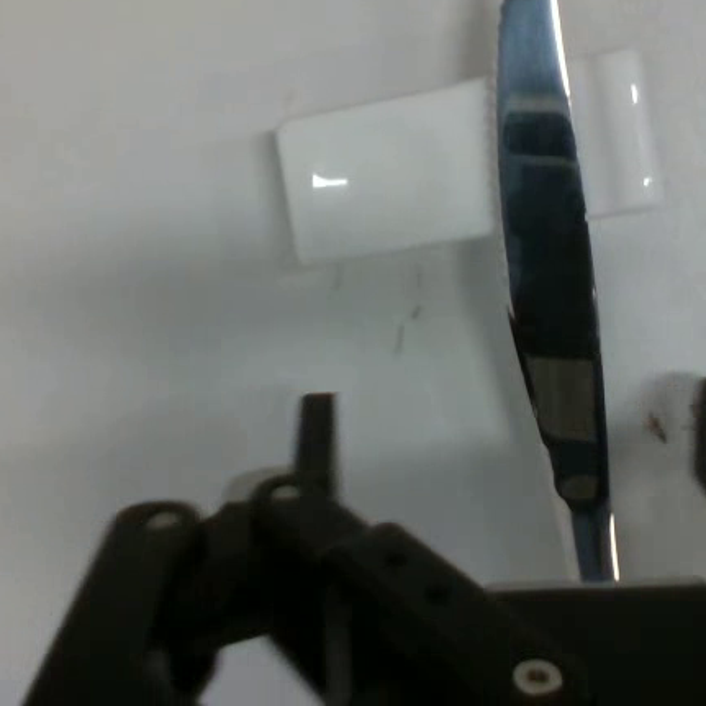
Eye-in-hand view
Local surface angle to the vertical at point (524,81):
83 deg
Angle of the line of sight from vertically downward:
13 deg
